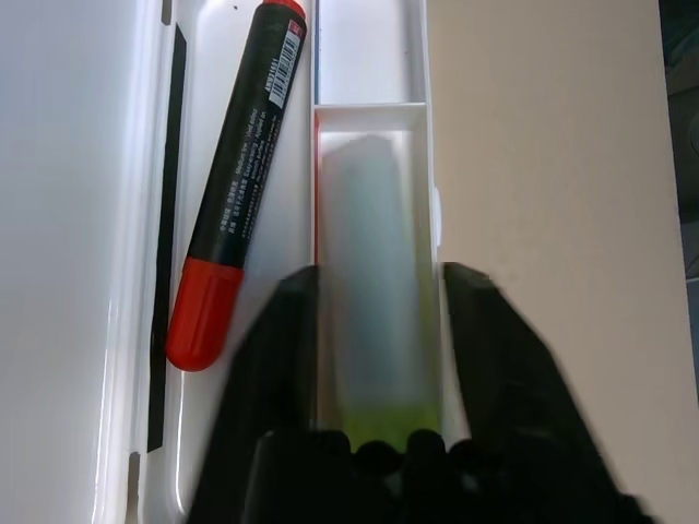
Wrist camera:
The camera's distance to the red marker at (235, 197) comes out to 0.13 m.
The segment joining the red marker at (235, 197) and the translucent stick at (371, 274) has a length of 0.05 m.
The distance from the camera to the translucent stick at (371, 274) is 0.14 m.
The estimated depth of the surface at (196, 171) from the camera is 0.14 m.
From the look of it, the surface at (277, 47) is 0.14 m from the camera.
Along the camera's viewing axis, the surface at (638, 455) is 0.13 m out.
Measured in 3D, the distance from the surface at (371, 167) to the surface at (277, 47) is 0.05 m.
Of the surface at (282, 493) and the surface at (371, 167), the one with the larger depth is the surface at (371, 167).
